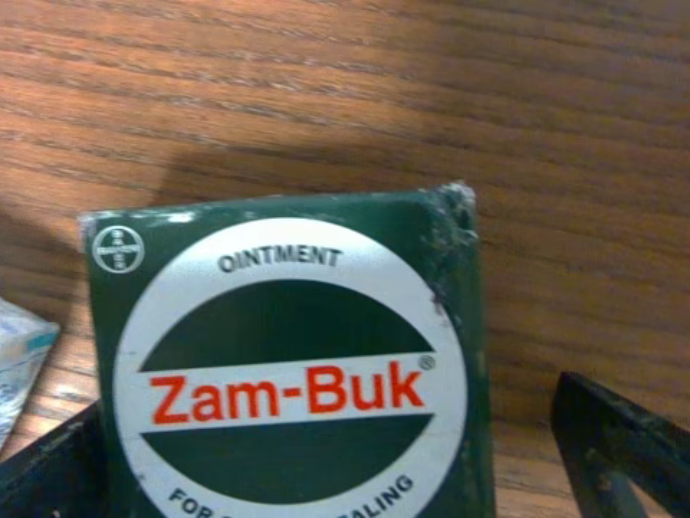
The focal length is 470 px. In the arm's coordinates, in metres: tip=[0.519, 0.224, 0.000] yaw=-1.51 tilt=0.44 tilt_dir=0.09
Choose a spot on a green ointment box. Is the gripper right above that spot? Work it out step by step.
Green ointment box: at (289, 308)
Going straight down, the gripper lands at: (321, 428)
Gap right in the image ≈ -0.004 m
Gap up in the image ≈ 0.027 m
Image right, in the arm's axes = (cos(yaw), sin(yaw)) = (cos(-1.51), sin(-1.51)) = (0.061, -0.998)
Image up, in the arm's axes = (-sin(yaw), cos(yaw)) = (0.998, 0.061)
Move = gap right · image right + gap up · image up = -0.004 · (0.061, -0.998) + 0.027 · (0.998, 0.061) = (0.027, 0.006) m
New position = tip + move = (0.519, 0.224) + (0.027, 0.006) = (0.546, 0.230) m
Length of the move = √(0.027² + 0.006²) = 0.028 m
Lined up (within 0.02 m)? 0.028 ≥ 0.02, so no
